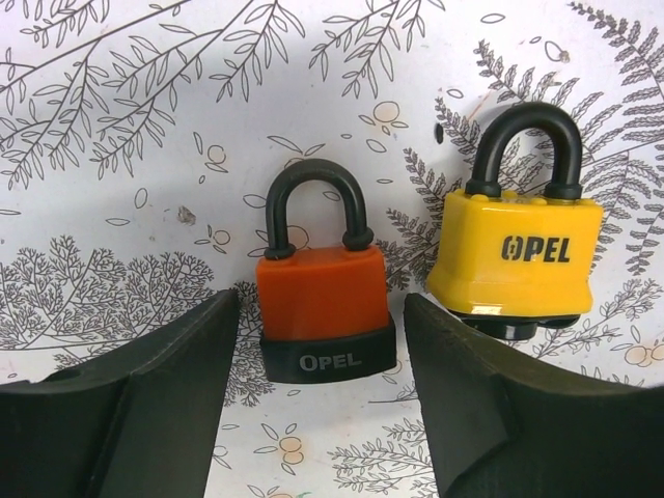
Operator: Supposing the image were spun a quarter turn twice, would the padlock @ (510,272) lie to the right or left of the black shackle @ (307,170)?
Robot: left
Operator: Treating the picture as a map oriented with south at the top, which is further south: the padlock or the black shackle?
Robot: the black shackle
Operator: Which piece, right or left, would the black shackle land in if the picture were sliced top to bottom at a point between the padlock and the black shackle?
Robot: left
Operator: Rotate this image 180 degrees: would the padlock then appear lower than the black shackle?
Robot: no
